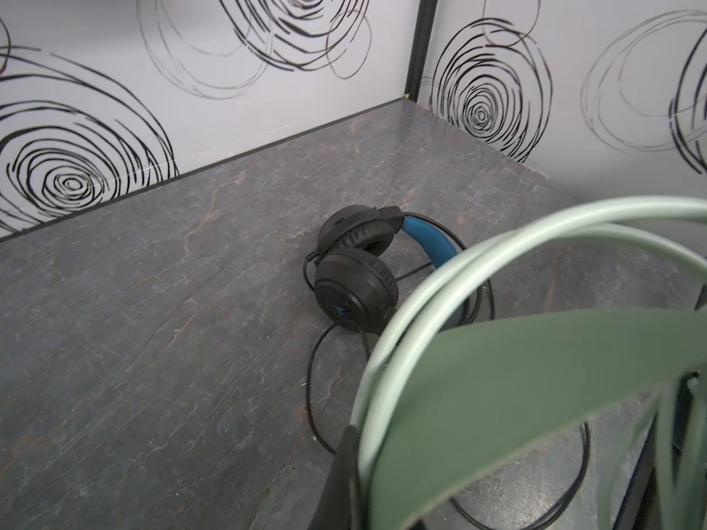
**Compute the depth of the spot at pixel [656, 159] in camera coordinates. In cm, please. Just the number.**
50.0

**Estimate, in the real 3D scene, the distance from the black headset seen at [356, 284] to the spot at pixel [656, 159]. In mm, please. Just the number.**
600

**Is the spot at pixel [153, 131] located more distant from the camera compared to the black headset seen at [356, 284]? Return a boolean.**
true

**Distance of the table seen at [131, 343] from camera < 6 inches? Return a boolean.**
false

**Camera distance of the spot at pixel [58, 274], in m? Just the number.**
0.403

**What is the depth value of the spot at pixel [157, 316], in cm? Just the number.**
37.4

